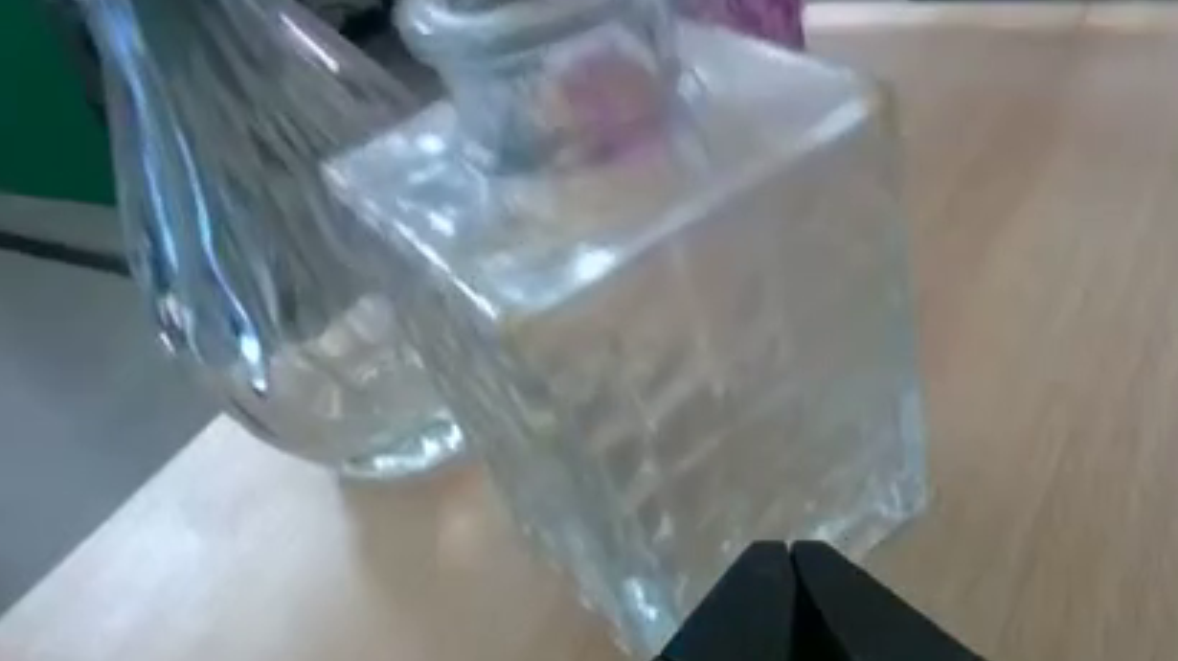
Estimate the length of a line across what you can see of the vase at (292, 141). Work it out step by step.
Real size: about 4.9 cm
Edges: (117, 218), (407, 91)
Size in the image = sqrt((407 - 117)^2 + (218 - 91)^2) = 317 px
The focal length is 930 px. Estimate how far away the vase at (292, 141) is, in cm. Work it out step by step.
Depth = focal length * real size / size in the image = 930 * 4.9 / 317 = 14.4 cm
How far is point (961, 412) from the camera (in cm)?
15.8
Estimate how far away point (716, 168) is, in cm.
10.6
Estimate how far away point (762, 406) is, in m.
0.120
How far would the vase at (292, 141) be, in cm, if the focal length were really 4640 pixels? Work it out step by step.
Depth = focal length * real size / size in the image = 4640 * 4.9 / 317 = 71.7 cm
